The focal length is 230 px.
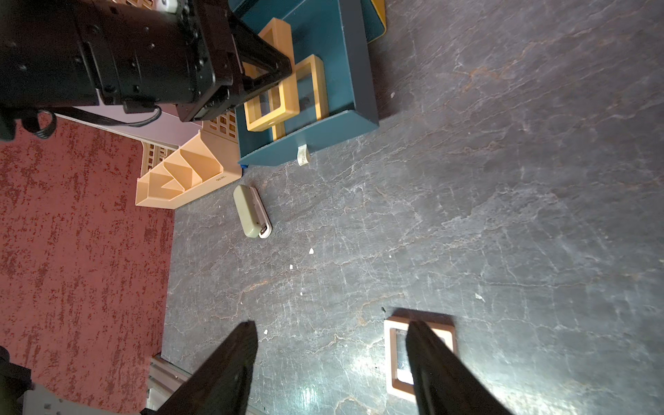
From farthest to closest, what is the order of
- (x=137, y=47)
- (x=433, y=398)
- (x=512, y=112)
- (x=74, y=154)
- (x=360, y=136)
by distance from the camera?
(x=74, y=154) → (x=360, y=136) → (x=512, y=112) → (x=137, y=47) → (x=433, y=398)

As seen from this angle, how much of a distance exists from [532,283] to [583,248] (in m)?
0.046

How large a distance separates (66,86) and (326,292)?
31.1 cm

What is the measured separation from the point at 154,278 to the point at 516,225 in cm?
83.2

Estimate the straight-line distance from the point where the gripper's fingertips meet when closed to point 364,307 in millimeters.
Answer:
224

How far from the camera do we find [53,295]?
0.511 metres

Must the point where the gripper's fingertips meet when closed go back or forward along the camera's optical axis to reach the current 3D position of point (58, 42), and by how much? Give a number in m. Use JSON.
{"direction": "forward", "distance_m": 0.025}

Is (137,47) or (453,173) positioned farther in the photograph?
(453,173)

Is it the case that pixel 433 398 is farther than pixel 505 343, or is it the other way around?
pixel 505 343

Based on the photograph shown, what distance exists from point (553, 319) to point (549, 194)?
0.102m

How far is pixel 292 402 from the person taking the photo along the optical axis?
344 millimetres

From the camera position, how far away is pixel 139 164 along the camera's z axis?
67.9 centimetres

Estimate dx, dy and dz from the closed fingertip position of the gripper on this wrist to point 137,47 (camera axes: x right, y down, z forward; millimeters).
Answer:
(-117, -140, 47)

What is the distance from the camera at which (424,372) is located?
0.265ft

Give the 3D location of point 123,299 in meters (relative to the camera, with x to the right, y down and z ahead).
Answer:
(-0.531, 0.234, 0.605)

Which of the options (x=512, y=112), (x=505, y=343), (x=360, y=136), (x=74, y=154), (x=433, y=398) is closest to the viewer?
(x=433, y=398)

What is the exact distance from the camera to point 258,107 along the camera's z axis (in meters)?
0.296

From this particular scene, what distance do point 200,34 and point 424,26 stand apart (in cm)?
28.1

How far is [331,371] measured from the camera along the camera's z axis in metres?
0.315

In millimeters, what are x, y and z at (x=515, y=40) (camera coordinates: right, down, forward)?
(198, -159, 243)

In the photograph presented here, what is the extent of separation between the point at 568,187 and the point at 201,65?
31.4 centimetres

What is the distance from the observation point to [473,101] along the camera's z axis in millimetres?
258

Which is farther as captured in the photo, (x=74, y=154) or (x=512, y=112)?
(x=74, y=154)

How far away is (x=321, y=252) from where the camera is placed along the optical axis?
35.2cm

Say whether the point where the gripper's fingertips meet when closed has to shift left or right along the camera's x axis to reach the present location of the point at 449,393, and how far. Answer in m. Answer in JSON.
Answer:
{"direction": "right", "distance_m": 0.034}

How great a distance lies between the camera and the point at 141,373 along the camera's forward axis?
0.616m

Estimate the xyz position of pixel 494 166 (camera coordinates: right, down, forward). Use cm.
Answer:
(17.3, -3.5, 23.9)
